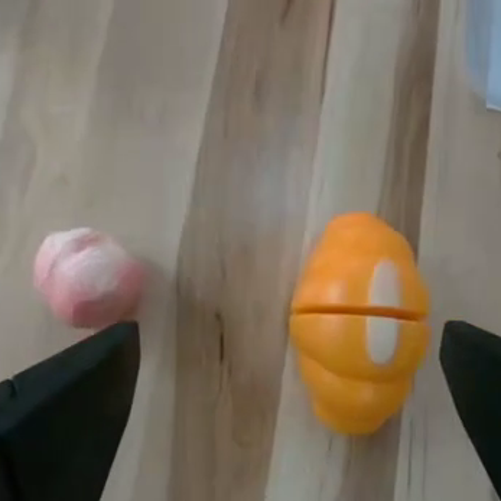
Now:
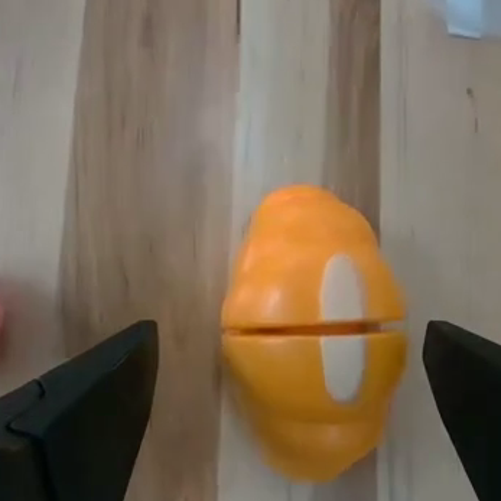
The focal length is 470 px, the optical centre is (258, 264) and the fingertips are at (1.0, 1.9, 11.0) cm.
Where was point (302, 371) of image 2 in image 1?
[350, 340]
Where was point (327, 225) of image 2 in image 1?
[377, 241]
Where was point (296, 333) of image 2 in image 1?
[348, 313]
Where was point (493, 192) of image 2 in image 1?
out of view
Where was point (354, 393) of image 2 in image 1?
[389, 359]
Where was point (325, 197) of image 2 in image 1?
[378, 222]
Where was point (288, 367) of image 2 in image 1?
[340, 336]
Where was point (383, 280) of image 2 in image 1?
[417, 284]
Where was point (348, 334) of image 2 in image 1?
[387, 317]
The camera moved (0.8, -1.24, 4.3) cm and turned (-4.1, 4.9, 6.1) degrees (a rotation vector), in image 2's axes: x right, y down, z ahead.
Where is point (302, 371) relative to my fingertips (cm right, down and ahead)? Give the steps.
Same point in image 1: (350, 340)
Lens distortion: small
Corrected for the turn = (350, 340) rotated by (4.1, -4.9, -6.1) degrees = (314, 297)
Parallax in y = 297 - 371 = -74 px
Pixels from centre = 297 - 264 = 33 px
Depth = (focal length * move down - pixels from centre * move ahead) / parallax = (470 * (-1.24) - 33 * 4.3) / (-74) = (-582.8 - 141.9) / (-74) = -724.7 / (-74) = 9.8 cm
Right of the camera = (x - centre x) * depth / focal length = (302 - 258) * 9.8 / 470 = 0.9 cm
Down from the camera = (y - centre y) * depth / focal length = (371 - 264) * 9.8 / 470 = 2.2 cm
Offset = (right, down, depth) - fingertips = (0.9, 2.2, 9.8) - (1.0, 1.9, 11.0) = (-0.1, 0.3, -1.2) cm
Would the fingertips close on that exact spot? yes
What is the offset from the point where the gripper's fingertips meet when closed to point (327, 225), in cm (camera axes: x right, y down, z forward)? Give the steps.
Same point in image 1: (377, 241)
Lens distortion: small
Corrected for the turn = (377, 241) rotated by (4.1, -4.9, -6.1) degrees = (331, 198)
Parallax in y = 198 - 225 = -27 px
Pixels from centre = 198 - 264 = -66 px
Depth = (focal length * move down - pixels from centre * move ahead) / parallax = (470 * (-1.24) - (-66) * 4.3) / (-27) = (-582.8 - (-283.8)) / (-27) = -299 / (-27) = 11.1 cm
Right of the camera = (x - centre x) * depth / focal length = (327 - 258) * 11.1 / 470 = 1.6 cm
Down from the camera = (y - centre y) * depth / focal length = (225 - 264) * 11.1 / 470 = -0.9 cm
Offset = (right, down, depth) - fingertips = (1.6, -0.9, 11.1) - (1.0, 1.9, 11.0) = (0.6, -2.8, 0.1) cm
Would the fingertips close on that exact spot? no
